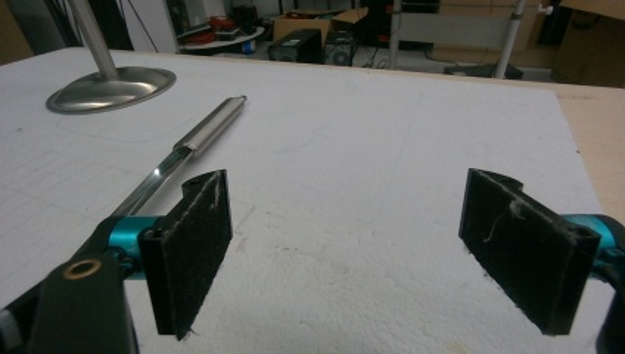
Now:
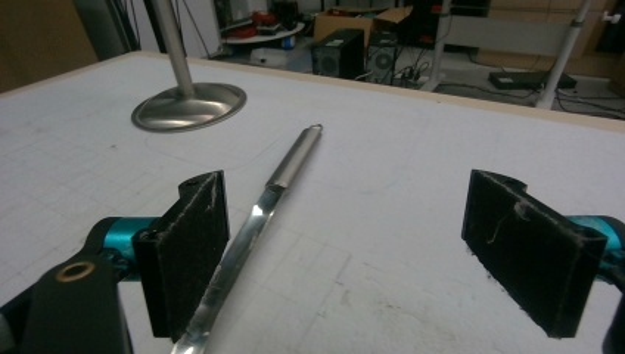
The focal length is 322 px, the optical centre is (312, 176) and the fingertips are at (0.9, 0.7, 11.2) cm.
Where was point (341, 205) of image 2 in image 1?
[253, 164]
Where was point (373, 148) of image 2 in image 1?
[296, 114]
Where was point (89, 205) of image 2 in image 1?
out of view
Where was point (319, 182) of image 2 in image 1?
[234, 145]
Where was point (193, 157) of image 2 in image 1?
[108, 133]
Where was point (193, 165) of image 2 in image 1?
[106, 141]
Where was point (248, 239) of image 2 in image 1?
[141, 197]
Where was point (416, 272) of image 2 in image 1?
[319, 216]
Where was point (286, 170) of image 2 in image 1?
[198, 134]
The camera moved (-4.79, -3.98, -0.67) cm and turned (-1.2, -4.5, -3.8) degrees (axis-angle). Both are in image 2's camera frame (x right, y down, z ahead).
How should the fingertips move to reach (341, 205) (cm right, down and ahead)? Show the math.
Same point in image 1: (253, 164)
Lens distortion: small
Without the rotation = (253, 164) rotated by (1.2, 4.5, 3.8) degrees = (280, 154)
Parallax in x = 280 - 341 = -61 px
Pixels from centre = 280 - 312 = -32 px
Depth = (focal length * move right - pixels from centre * move ahead) / parallax = (322 * (-4.79) - (-32) * (-0.67)) / (-61) = (-1542.38 - 21.44) / (-61) = -1563.82 / (-61) = 25.6 cm
Right of the camera = (x - centre x) * depth / focal length = (341 - 312) * 25.6 / 322 = 2.3 cm
Down from the camera = (y - centre y) * depth / focal length = (205 - 176) * 25.6 / 322 = 2.3 cm
Offset = (right, down, depth) - fingertips = (2.3, 2.3, 25.6) - (0.9, 0.7, 11.2) = (1.4, 1.6, 14.4) cm
Between the fingers? no
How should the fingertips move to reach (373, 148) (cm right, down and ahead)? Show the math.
Same point in image 1: (296, 114)
Lens distortion: small
Without the rotation = (296, 114) rotated by (1.2, 4.5, 3.8) degrees = (326, 107)
Parallax in x = 326 - 373 = -47 px
Pixels from centre = 326 - 312 = 14 px
Depth = (focal length * move right - pixels from centre * move ahead) / parallax = (322 * (-4.79) - 14 * (-0.67)) / (-47) = (-1542.38 - (-9.38)) / (-47) = -1533 / (-47) = 32.6 cm
Right of the camera = (x - centre x) * depth / focal length = (373 - 312) * 32.6 / 322 = 6.2 cm
Down from the camera = (y - centre y) * depth / focal length = (148 - 176) * 32.6 / 322 = -2.8 cm
Offset = (right, down, depth) - fingertips = (6.2, -2.8, 32.6) - (0.9, 0.7, 11.2) = (5.3, -3.5, 21.4) cm
Between the fingers? no
